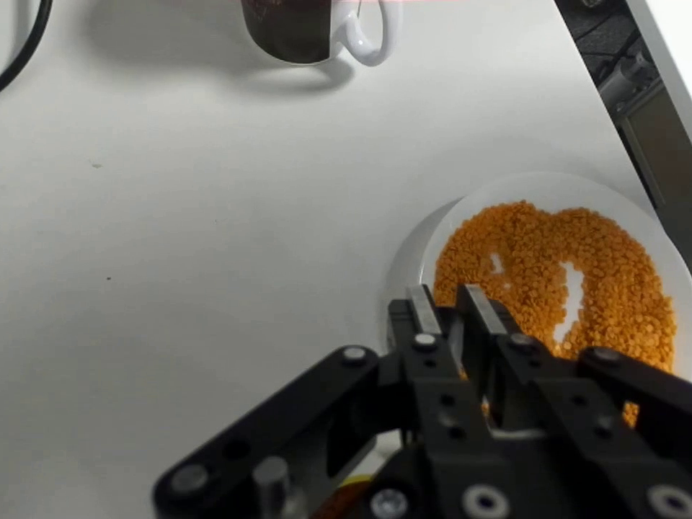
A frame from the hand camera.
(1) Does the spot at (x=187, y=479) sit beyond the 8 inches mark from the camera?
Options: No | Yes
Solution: No
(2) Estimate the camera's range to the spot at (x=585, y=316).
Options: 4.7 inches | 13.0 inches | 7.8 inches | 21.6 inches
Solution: 13.0 inches
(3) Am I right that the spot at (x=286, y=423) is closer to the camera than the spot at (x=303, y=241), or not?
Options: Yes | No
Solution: Yes
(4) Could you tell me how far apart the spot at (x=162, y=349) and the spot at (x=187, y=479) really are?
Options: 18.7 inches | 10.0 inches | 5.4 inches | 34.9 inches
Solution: 10.0 inches
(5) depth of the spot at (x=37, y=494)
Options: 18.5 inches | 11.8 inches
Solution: 11.8 inches
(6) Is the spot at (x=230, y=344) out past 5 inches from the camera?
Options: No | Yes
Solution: Yes
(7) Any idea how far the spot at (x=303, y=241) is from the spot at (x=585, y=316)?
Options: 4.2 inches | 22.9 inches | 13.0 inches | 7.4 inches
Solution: 7.4 inches
